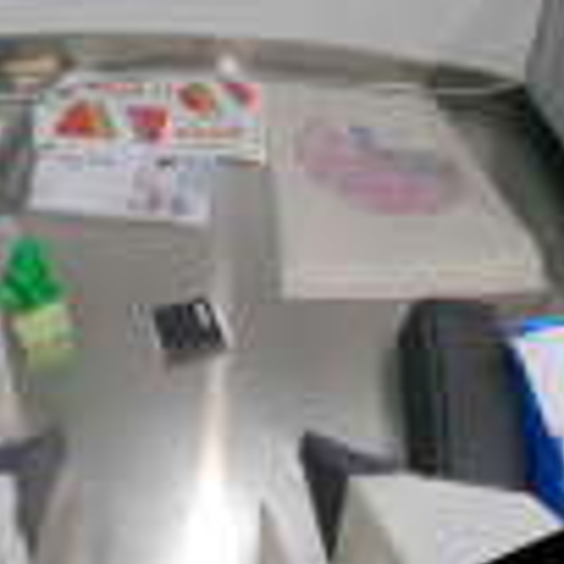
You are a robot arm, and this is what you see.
Of the surface at <262, 533> and the GoPro Battery at <190, 329>, the camera is farther from the GoPro Battery at <190, 329>.
Of the surface at <478, 24> and the table at <246, 262>, the shallower in depth is the table at <246, 262>.
The distance from the camera to the surface at <58, 406> is 0.239 m.
In this image, the depth of the surface at <400, 19> is roughly 0.503 m.
